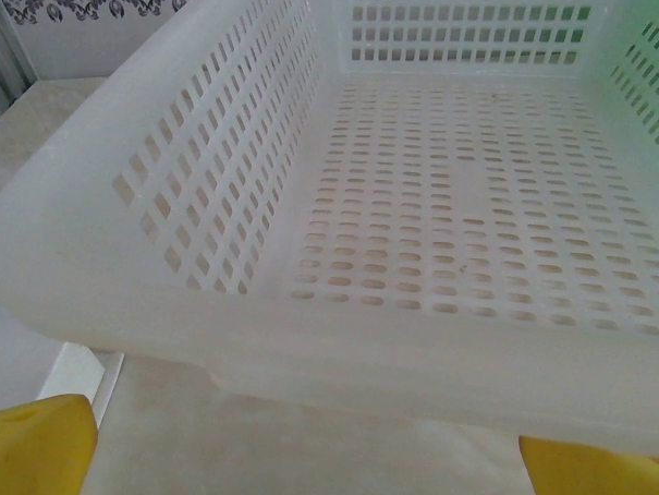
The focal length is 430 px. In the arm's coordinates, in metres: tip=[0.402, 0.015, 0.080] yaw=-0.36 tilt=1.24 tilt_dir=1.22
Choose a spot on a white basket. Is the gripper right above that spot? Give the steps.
White basket: at (290, 337)
Going straight down, the gripper lands at: (306, 419)
Gap right in the picture: about -0.002 m
Gap up in the picture: about -0.003 m
Picture right, in the arm's axes = (cos(yaw), sin(yaw)) = (cos(-0.36), sin(-0.36)) = (0.936, -0.352)
Picture up, in the arm's axes = (-sin(yaw), cos(yaw)) = (0.352, 0.936)
Move = gap right * picture right + gap up * picture up = -0.002 * (0.936, -0.352) + (-0.003) * (0.352, 0.936) = (-0.003, -0.002) m
Goal = tip + move = (0.402, 0.015) + (-0.003, -0.002) = (0.399, 0.013) m
Distance to move = sqrt((-0.003)^2 + (-0.002)^2) = 0.004 m
Lined up (within 0.02 m)? 0.004 < 0.02, so yes
